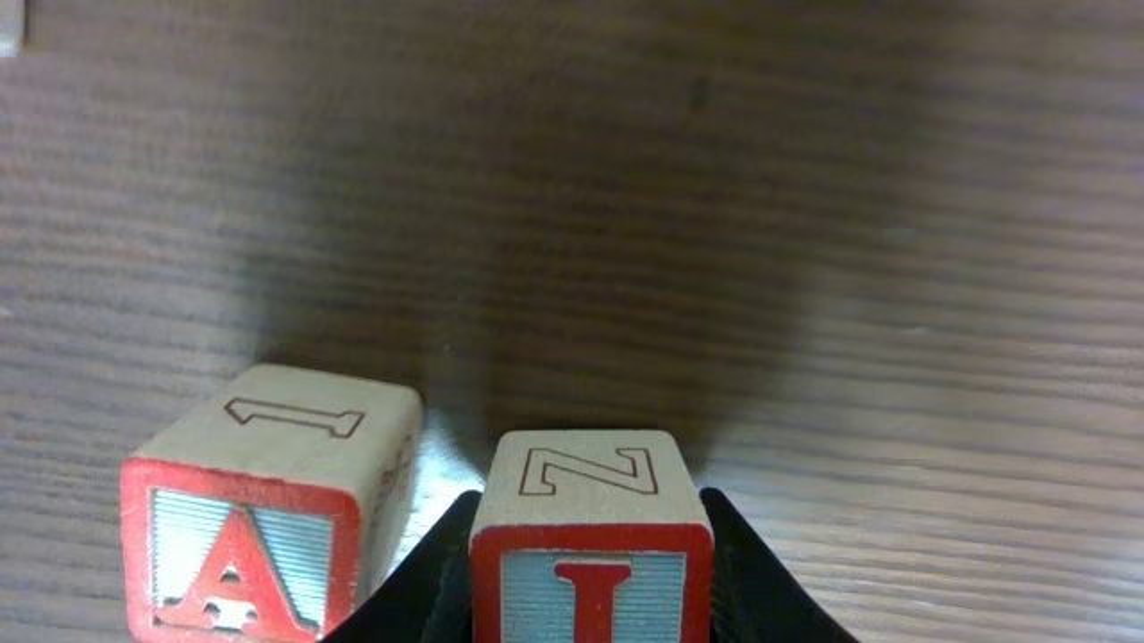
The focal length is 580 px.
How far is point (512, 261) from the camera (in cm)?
9.2
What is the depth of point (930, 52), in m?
0.083
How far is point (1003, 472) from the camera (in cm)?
10.5
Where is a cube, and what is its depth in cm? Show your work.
Position in the image: (590, 542)
Edge pixels: (471, 536), (712, 536)
Size in the image = 712 - 471 = 241 px
True size ~ 2.9 cm
Depth = focal length * true size / size in the image = 580 * 2.9 / 241 = 7.0 cm
